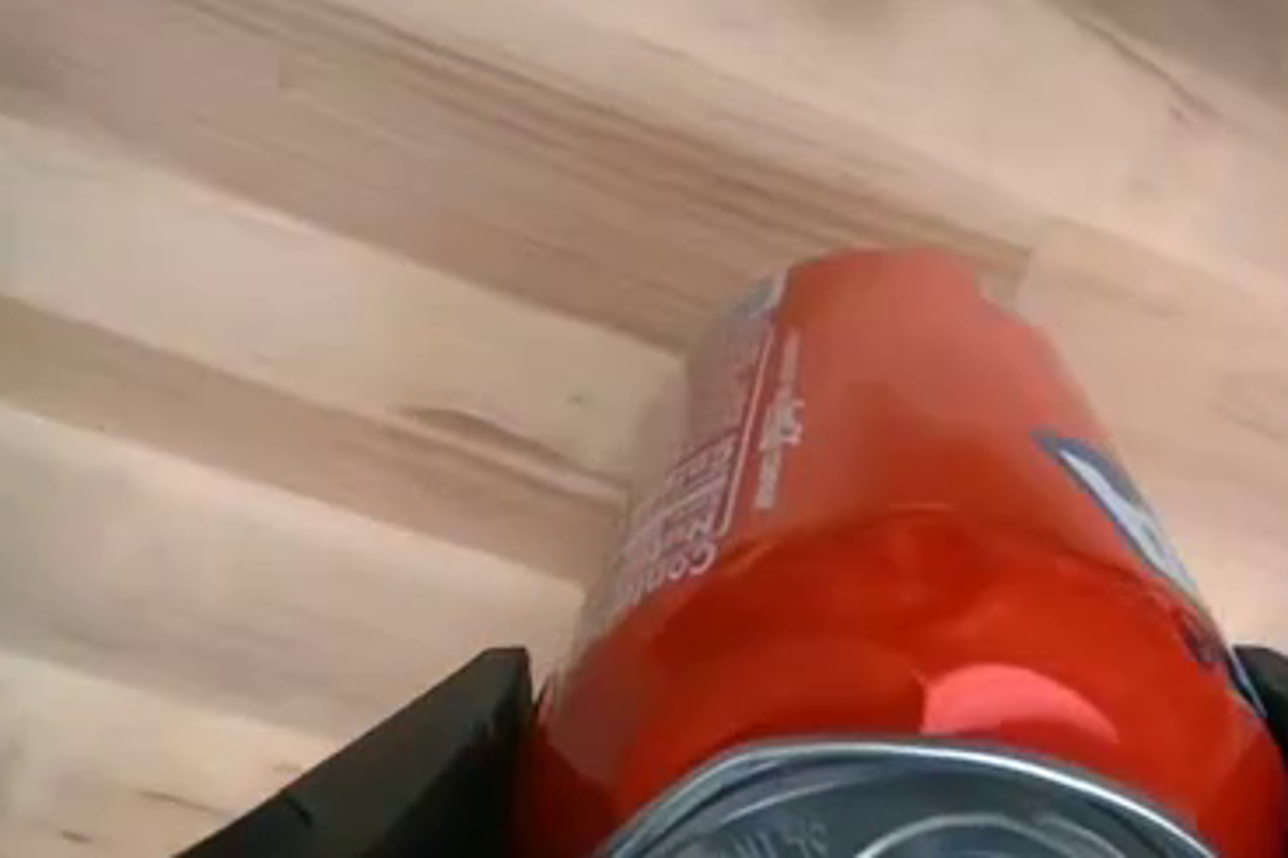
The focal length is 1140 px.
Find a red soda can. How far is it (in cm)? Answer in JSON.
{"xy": [904, 842], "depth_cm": 7.5}
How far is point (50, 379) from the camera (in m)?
0.178
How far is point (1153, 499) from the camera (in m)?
0.204
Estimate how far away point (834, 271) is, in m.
0.170
